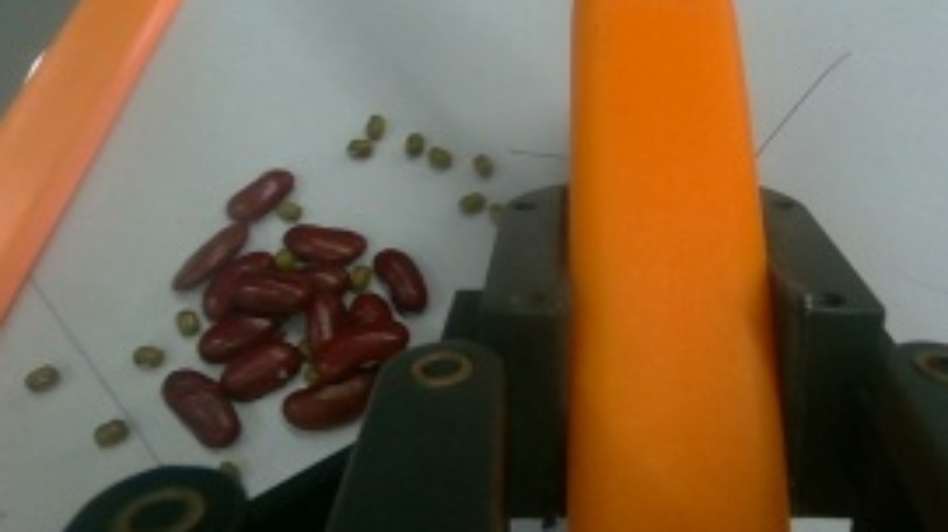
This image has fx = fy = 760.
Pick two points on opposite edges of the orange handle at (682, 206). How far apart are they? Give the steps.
Physical span ≈ 2.2 cm
Edge pixels: (572, 210), (757, 204)
Apparent span = sqrt((757 - 572)^2 + (210 - 204)^2) = 185 px
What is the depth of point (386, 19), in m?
0.183
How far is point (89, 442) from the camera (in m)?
0.134
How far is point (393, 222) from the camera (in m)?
0.159
